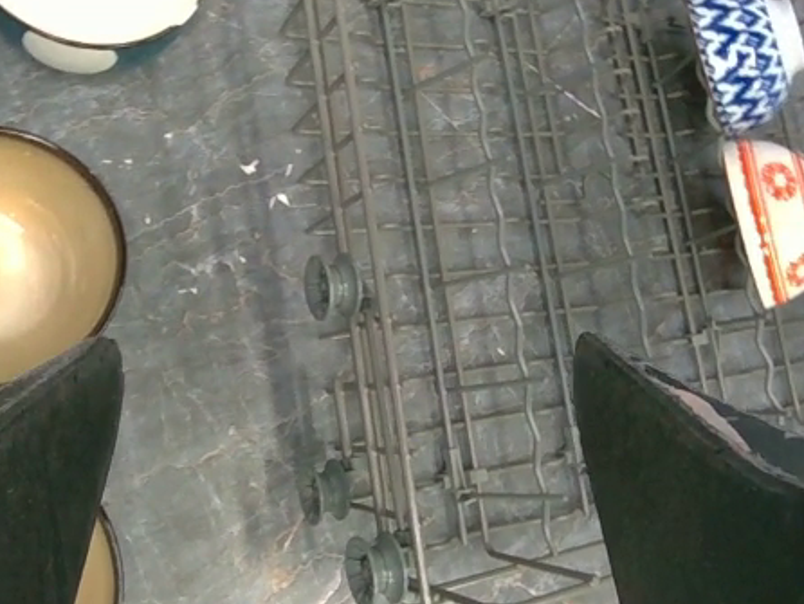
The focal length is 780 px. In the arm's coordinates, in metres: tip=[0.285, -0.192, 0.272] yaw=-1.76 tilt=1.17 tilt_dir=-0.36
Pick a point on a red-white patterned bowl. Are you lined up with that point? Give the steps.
Red-white patterned bowl: at (790, 208)
Where the gripper would land, going straight down: (148, 421)
Error right in the image ≈ 0.352 m
Error up in the image ≈ 0.123 m
Image right, in the arm's axes = (cos(yaw), sin(yaw)) = (cos(-1.76), sin(-1.76)) = (-0.188, -0.982)
Image up, in the arm's axes = (-sin(yaw), cos(yaw)) = (0.982, -0.188)
Move = error right × image right + error up × image up = 0.352 × (-0.188, -0.982) + 0.123 × (0.982, -0.188) = (0.055, -0.369) m
Goal = tip + move = (0.285, -0.192) + (0.055, -0.369) = (0.340, -0.561) m
Distance to move = √(0.055² + (-0.369)²) = 0.373 m
Lined up (within 0.02 m)? 0.373 ≥ 0.02, so no
